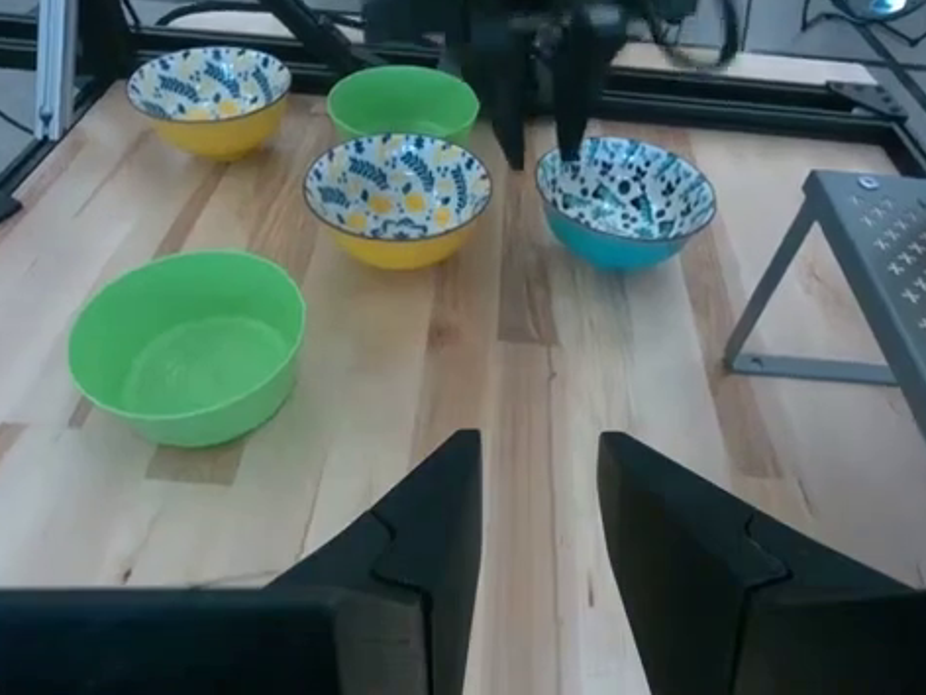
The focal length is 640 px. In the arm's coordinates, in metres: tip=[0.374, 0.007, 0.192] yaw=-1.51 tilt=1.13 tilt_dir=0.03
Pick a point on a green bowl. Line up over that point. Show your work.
Green bowl: pixel (187, 342)
Where the gripper would land: below the picture
Error right in the picture ≈ -0.171 m
Error up in the picture ≈ 0.202 m
Picture right, in the arm's axes = (cos(yaw), sin(yaw)) = (cos(-1.51), sin(-1.51)) = (0.061, -0.998)
Picture up, in the arm's axes = (-sin(yaw), cos(yaw)) = (0.998, 0.061)
Move = error right × picture right + error up × picture up = -0.171 × (0.061, -0.998) + 0.202 × (0.998, 0.061) = (0.191, 0.183) m
Target = tip + move = (0.374, 0.007) + (0.191, 0.183) = (0.565, 0.190) m
Length of the move = √(0.191² + 0.183²) = 0.265 m
Lined up before the move (within 0.02 m)? 0.265 ≥ 0.02, so no
